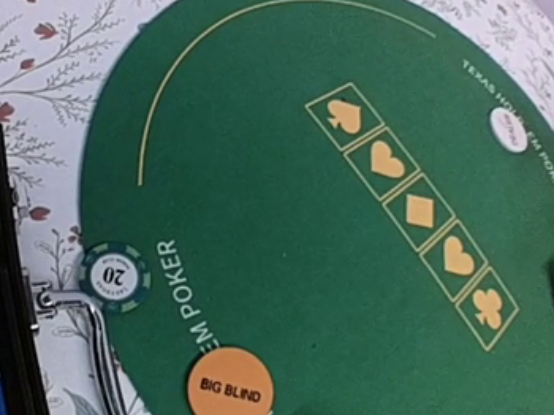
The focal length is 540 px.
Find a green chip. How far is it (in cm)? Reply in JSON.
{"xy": [113, 270], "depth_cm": 29.3}
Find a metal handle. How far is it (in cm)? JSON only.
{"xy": [49, 303], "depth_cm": 26.0}
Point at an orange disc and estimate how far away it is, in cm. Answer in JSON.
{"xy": [231, 390], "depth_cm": 28.7}
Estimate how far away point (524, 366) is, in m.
0.357
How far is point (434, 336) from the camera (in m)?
0.342
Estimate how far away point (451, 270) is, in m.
0.368
